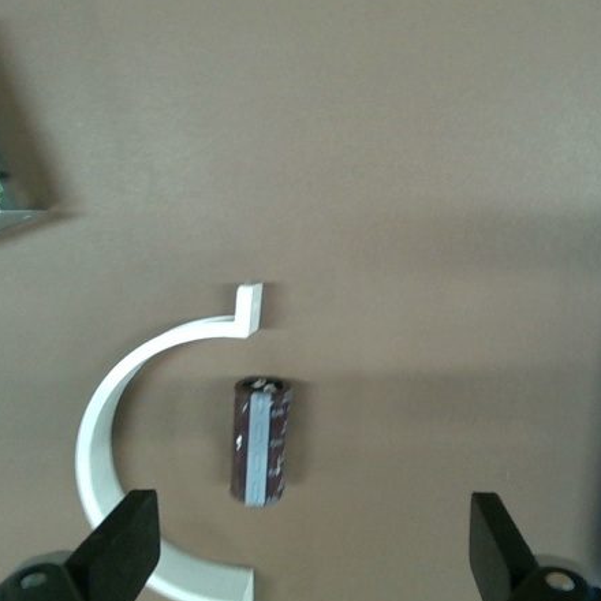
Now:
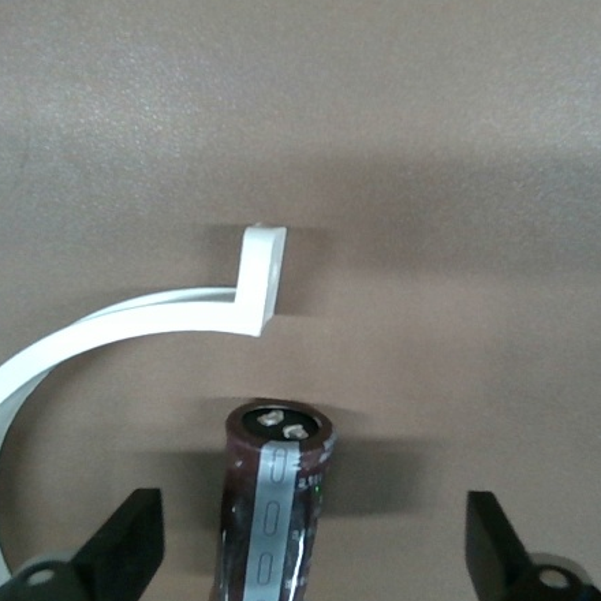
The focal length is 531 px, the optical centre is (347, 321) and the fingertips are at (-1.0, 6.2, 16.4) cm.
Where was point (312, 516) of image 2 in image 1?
[281, 433]
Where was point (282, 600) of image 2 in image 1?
[267, 481]
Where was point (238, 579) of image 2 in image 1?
[242, 470]
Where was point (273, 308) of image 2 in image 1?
[257, 325]
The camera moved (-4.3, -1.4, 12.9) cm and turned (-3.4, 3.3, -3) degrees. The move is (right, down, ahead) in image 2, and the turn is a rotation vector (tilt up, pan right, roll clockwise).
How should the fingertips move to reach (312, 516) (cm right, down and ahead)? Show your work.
Match in image 1: (281, 433)
Lens distortion: small
With the camera's turn undone = (281, 433) rotated by (3.4, -3.3, 3) degrees = (246, 397)
Shift in y = 397 − 516 = -119 px
Pixels from centre = 397 − 321 = 76 px
Depth = (focal length × move down − pixels from centre × move ahead) / shift = (531 × (-1.4) − 76 × 12.9) / (-119) = (-743.4 − 980.4) / (-119) = -1723.8 / (-119) = 14.5 cm
Right of the camera = (x − centre x) × depth / focal length = (312 − 347) × 14.5 / 531 = -1.0 cm
Down from the camera = (y − centre y) × depth / focal length = (516 − 321) × 14.5 / 531 = 5.3 cm
Offset = (right, down, depth) − fingertips = (-1.0, 5.3, 14.5) − (-1.0, 6.2, 16.4) = (0.0, -0.9, -1.9) cm
Between the fingers? maybe
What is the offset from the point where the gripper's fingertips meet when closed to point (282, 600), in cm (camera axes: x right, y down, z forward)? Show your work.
Match in image 1: (267, 481)
Lens distortion: small
With the camera's turn undone = (267, 481) rotated by (3.4, -3.3, 3) degrees = (229, 444)
Shift in y = 444 − 600 = -156 px
Pixels from centre = 444 − 321 = 123 px
Depth = (focal length × move down − pixels from centre × move ahead) / shift = (531 × (-1.4) − 123 × 12.9) / (-156) = (-743.4 − 1586.7) / (-156) = -2330.1 / (-156) = 14.9 cm
Right of the camera = (x − centre x) × depth / focal length = (282 − 347) × 14.9 / 531 = -1.8 cm
Down from the camera = (y − centre y) × depth / focal length = (600 − 321) × 14.9 / 531 = 7.8 cm
Offset = (right, down, depth) − fingertips = (-1.8, 7.8, 14.9) − (-1.0, 6.2, 16.4) = (-0.8, 1.6, -1.5) cm
Between the fingers? maybe
